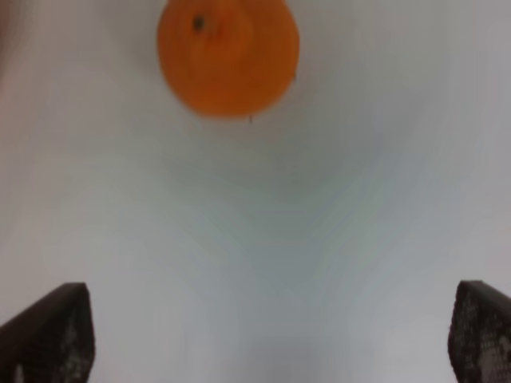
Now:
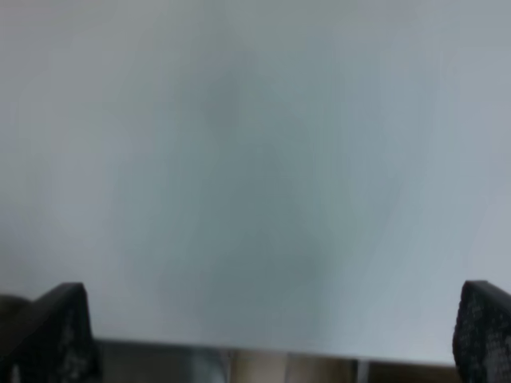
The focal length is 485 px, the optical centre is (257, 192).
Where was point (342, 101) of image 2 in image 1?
[369, 295]
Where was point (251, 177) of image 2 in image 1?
[276, 369]
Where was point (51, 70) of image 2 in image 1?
[77, 263]
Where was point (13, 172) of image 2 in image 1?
hidden
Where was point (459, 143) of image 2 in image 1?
hidden
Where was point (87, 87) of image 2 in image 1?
[112, 279]
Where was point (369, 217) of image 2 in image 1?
out of view
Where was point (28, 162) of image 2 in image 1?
hidden
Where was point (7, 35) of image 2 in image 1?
[33, 228]
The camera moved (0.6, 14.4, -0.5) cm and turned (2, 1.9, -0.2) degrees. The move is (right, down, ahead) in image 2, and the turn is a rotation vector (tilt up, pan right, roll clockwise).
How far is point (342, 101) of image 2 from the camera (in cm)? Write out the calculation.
Same point in image 1: (369, 295)
Lens distortion: small
Corrected for the turn = (369, 295) rotated by (-2, -1.9, 0.2) degrees = (353, 312)
Shift in y = 312 - 101 = 211 px
Pixels from centre = 312 - 192 = 120 px
Depth = (focal length * move down - pixels from centre * move ahead) / shift = (485 * 14.4 - 120 * (-0.5)) / 211 = (6984 - (-60)) / 211 = 7044 / 211 = 33.4 cm
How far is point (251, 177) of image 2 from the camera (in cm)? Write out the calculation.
Same point in image 1: (276, 369)
Lens distortion: small
Corrected for the turn = (276, 369) rotated by (-2, -1.9, 0.2) degrees = (259, 388)
Shift in y = 388 - 177 = 211 px
Pixels from centre = 388 - 192 = 196 px
Depth = (focal length * move down - pixels from centre * move ahead) / shift = (485 * 14.4 - 196 * (-0.5)) / 211 = (6984 - (-98)) / 211 = 7082 / 211 = 33.6 cm
